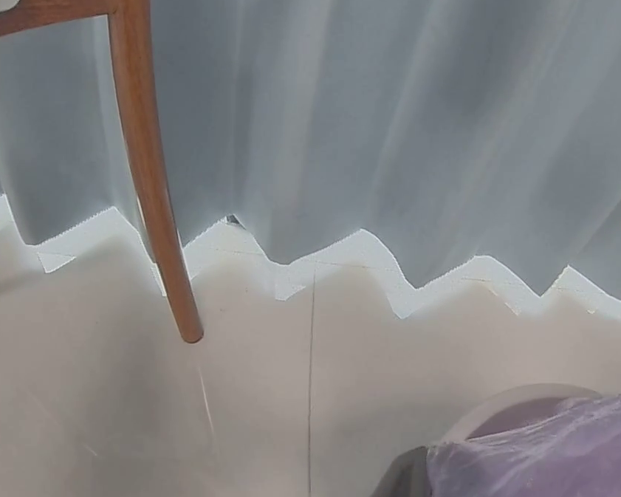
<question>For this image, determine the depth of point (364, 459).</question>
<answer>Looks like 39.4 cm.</answer>
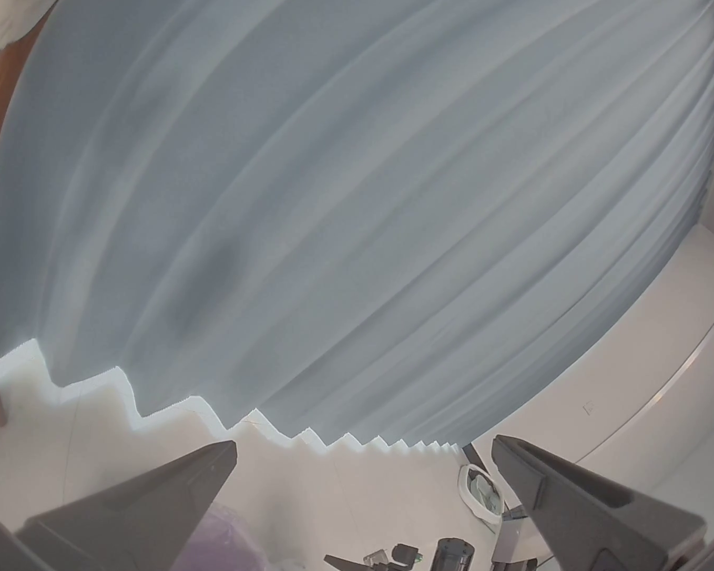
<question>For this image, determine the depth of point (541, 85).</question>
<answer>Looks like 38.4 cm.</answer>
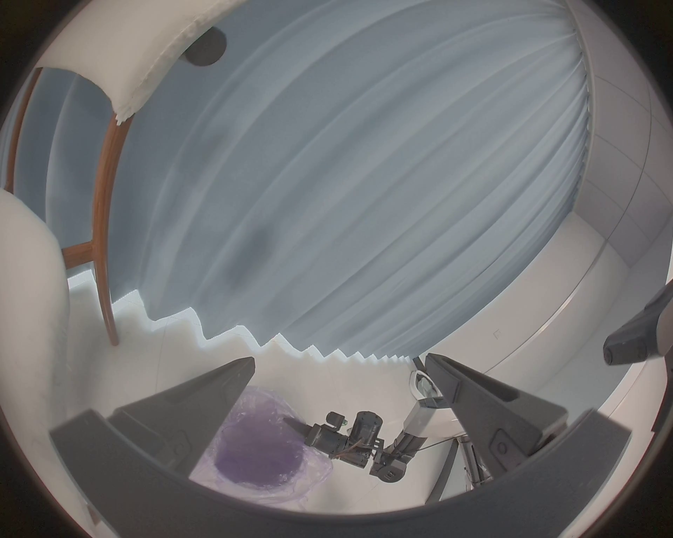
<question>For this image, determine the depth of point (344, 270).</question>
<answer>Looks like 54.4 cm.</answer>
